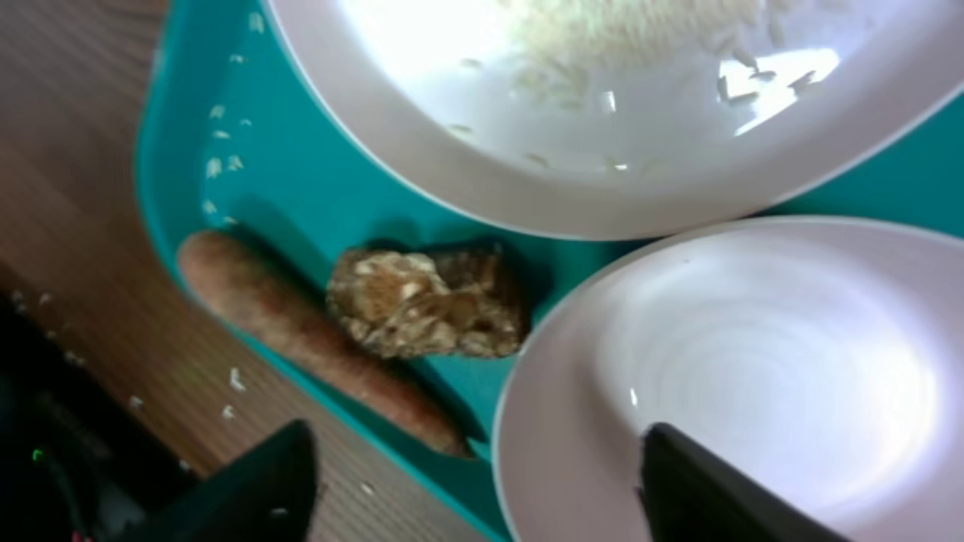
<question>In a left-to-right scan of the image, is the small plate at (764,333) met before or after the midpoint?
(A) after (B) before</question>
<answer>(A)</answer>
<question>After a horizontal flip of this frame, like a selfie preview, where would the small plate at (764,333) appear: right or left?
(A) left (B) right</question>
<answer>(A)</answer>
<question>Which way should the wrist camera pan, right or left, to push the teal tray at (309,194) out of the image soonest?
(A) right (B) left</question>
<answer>(A)</answer>
